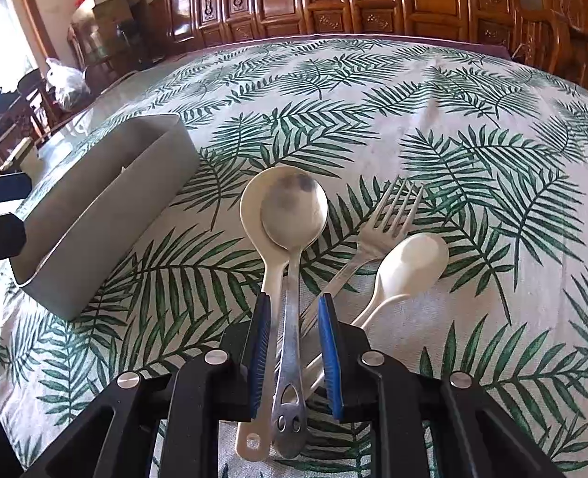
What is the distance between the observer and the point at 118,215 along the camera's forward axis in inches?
7.64

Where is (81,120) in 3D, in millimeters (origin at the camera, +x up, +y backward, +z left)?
(337, -610, 613)

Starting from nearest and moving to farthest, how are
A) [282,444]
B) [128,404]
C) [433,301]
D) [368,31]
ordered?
1. [128,404]
2. [282,444]
3. [433,301]
4. [368,31]

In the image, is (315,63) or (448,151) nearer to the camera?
(448,151)

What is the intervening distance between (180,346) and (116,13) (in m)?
2.202

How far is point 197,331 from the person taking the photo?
15.6 centimetres

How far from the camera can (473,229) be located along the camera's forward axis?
0.530 ft

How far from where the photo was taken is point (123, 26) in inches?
47.04

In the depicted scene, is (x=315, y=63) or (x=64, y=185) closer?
(x=64, y=185)

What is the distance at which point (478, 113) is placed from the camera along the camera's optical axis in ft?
0.801

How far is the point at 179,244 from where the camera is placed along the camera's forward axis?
204mm

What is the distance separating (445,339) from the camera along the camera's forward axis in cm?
12.6

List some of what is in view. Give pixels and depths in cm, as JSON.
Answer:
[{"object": "small white spoon", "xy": [413, 260], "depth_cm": 14.0}, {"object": "larger spoon", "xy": [249, 206], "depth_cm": 17.3}, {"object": "palm-leaf tablecloth", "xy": [459, 113], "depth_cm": 24.7}, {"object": "metal spoon", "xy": [293, 216], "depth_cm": 17.6}, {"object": "grey tray", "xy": [108, 206], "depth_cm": 18.4}, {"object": "metal fork", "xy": [389, 220], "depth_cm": 18.0}]

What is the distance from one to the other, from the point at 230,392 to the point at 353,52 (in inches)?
20.70

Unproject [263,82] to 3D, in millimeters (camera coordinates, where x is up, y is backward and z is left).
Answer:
(234, -386, 45)

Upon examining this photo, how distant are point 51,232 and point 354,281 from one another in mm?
301

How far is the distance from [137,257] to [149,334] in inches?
2.82

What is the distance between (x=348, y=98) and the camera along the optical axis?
11.88 inches
